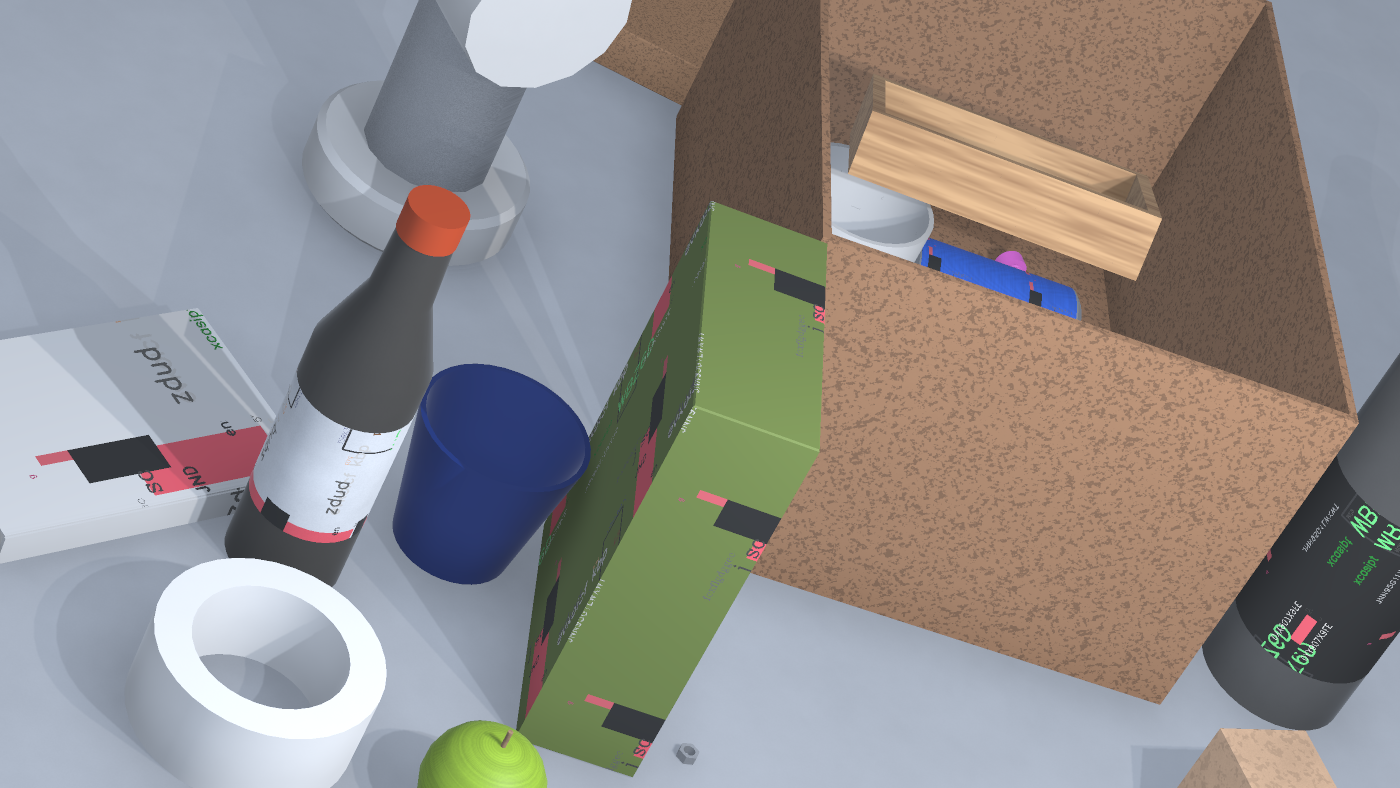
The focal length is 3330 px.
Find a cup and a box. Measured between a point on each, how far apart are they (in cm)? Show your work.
Cup: at (497, 443), depth ≈ 171.0 cm
Box: at (677, 489), depth ≈ 151.4 cm
Difference in the image plane ≈ 9.6 cm
Depth difference = 171.0 - 151.4 = 19.6 cm
Distance = √(difference in the image plane² + depth difference²) = √(9.6² + 19.6²) = 21.8 cm
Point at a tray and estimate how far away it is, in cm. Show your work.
Position in the image: (1003, 180)
Edges: (855, 121), (1155, 233)
Size in pixels = √((1155 - 855)² + (233 - 121)²) = 320 px
Real size ≈ 17.9 cm
Depth = focal length · real size / size in pixels = 3330 · 17.9 / 320 = 186.3 cm
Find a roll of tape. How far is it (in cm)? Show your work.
Position in the image: (275, 636)
Edges: (144, 635), (364, 729)
Size in pixels = √((364 - 144)² + (729 - 635)²) = 239 px
Real size ≈ 10.9 cm
Depth = focal length · real size / size in pixels = 3330 · 10.9 / 239 = 151.9 cm
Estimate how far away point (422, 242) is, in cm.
150.8
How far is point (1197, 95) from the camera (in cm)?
205.5
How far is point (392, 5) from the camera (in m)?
2.045
